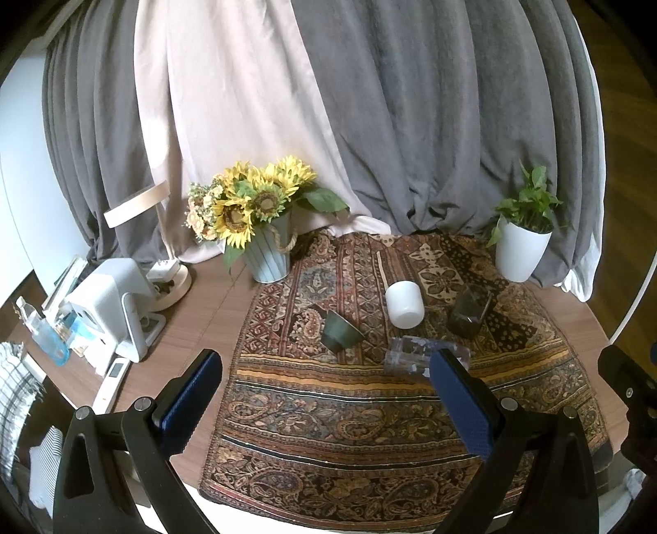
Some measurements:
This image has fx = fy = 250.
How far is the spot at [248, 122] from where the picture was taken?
approximately 47.9 cm
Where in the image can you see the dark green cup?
[340, 330]
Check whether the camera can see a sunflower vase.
yes
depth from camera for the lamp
approximately 40.4 cm
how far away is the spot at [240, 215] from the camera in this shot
approximately 41.6 cm
